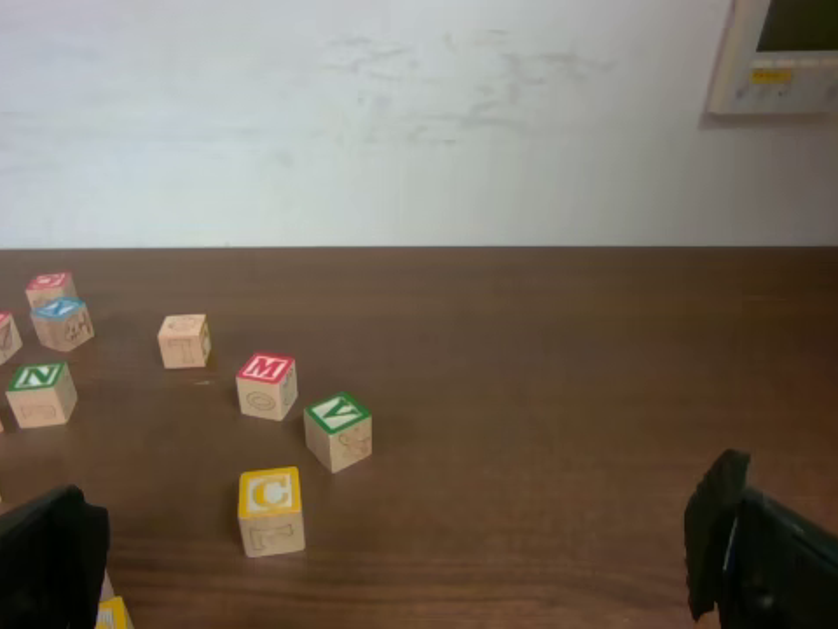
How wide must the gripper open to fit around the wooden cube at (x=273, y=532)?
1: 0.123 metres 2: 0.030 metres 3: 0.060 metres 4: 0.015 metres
2
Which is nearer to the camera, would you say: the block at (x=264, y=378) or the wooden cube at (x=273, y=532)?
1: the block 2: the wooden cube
2
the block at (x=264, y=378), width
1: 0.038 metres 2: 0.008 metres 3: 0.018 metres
1
